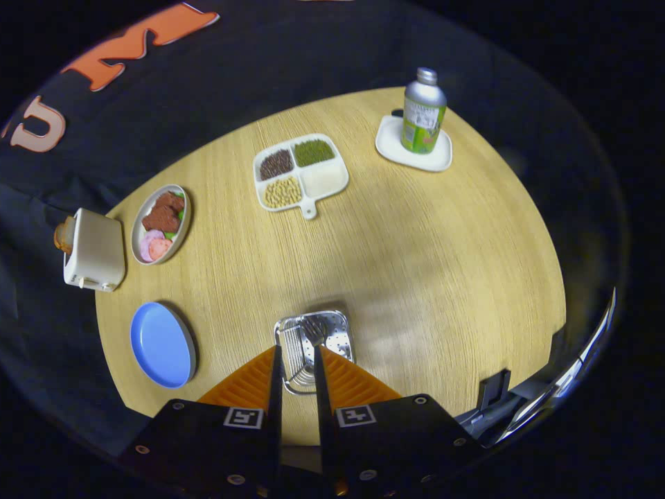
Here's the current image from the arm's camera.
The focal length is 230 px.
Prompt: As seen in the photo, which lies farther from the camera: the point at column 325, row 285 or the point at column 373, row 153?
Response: The farther one is the point at column 373, row 153.

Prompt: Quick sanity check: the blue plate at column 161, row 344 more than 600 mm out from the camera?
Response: no

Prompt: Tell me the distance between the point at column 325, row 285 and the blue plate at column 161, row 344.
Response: The distance is about 361 mm.

